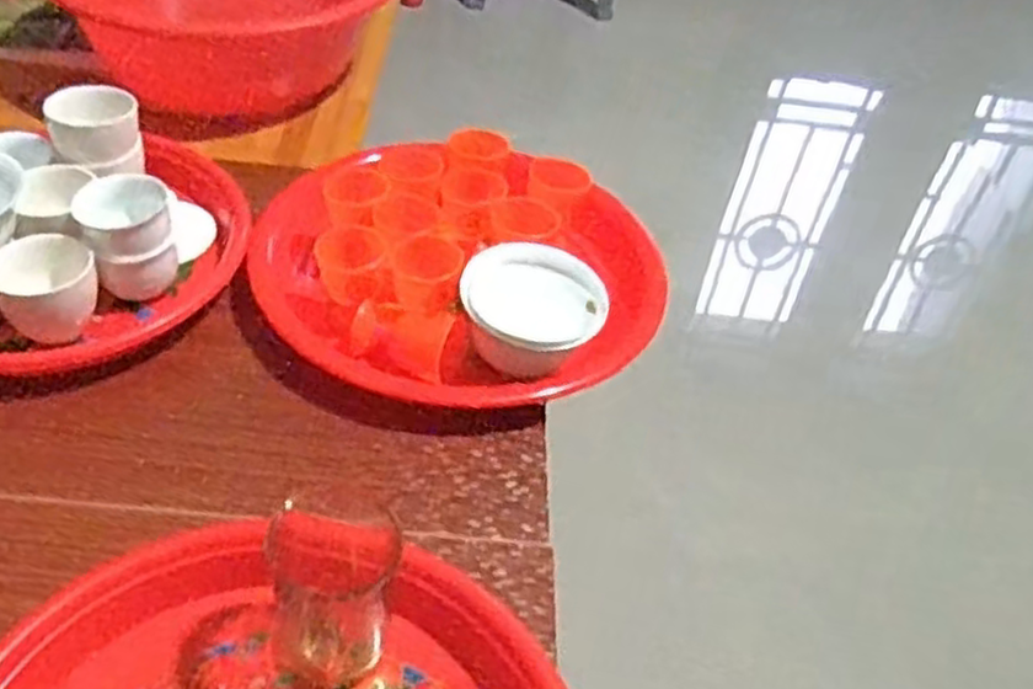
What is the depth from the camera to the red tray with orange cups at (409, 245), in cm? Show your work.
Edges: (246, 268), (667, 271)
True size across the view ≈ 26.3 cm
Apparent size = √((667 − 246)² + (271 − 268)²) = 421 px
Focal length ≈ 930 px
Depth = focal length × true size ÷ apparent size = 930 × 26.3 ÷ 421 = 58.1 cm
